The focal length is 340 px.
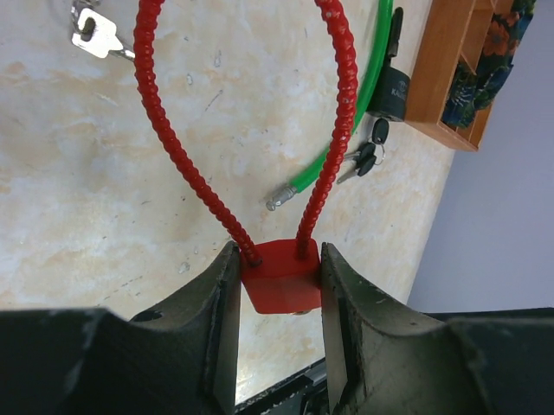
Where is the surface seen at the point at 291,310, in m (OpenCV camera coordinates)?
(0.004, 0.046, 0.150)

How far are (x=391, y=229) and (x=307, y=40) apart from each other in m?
0.346

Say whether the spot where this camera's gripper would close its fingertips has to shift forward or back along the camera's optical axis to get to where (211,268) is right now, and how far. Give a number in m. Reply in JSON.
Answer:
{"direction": "back", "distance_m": 0.038}

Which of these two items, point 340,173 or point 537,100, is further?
point 537,100

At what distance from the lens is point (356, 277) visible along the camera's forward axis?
102 mm

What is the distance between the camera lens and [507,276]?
655 mm

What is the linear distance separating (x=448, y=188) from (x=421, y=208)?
6.16 inches

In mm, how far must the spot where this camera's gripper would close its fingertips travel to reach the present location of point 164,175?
106

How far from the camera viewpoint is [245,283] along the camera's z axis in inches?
5.34

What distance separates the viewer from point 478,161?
692 mm

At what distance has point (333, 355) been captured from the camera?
0.329 ft

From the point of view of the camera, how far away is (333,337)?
3.92 inches

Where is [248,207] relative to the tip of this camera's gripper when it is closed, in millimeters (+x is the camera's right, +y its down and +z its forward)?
(-28, -19, 128)

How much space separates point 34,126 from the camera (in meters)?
0.156

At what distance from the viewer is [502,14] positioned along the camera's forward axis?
451mm

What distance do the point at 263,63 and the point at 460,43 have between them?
28.1 cm

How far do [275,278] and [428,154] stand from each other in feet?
1.648

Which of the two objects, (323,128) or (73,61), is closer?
(73,61)

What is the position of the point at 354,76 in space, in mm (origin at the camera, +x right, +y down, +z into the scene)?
(19, -35, 89)

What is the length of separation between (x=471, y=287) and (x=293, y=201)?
561 mm

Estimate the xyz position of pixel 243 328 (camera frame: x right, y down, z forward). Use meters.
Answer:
(-0.036, 0.115, 0.320)

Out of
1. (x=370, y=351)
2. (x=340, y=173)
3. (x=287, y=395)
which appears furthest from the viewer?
(x=287, y=395)

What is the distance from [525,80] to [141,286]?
30.31 inches

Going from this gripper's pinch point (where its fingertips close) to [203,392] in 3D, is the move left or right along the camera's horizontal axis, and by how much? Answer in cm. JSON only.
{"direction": "left", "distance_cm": 1.8}

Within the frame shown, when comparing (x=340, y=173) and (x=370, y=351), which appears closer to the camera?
(x=370, y=351)

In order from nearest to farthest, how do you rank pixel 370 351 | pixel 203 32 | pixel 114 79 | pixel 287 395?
pixel 370 351 → pixel 114 79 → pixel 203 32 → pixel 287 395

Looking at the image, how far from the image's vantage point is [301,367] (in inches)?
17.15
